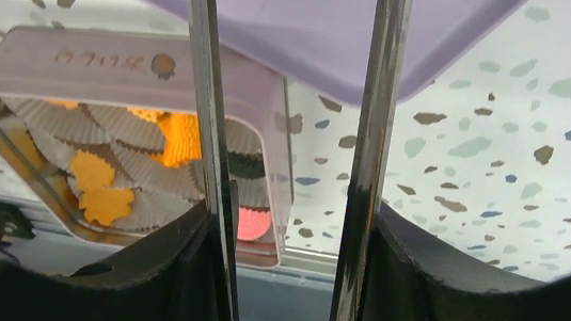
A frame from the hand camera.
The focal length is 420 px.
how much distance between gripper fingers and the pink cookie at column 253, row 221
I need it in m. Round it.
0.20 m

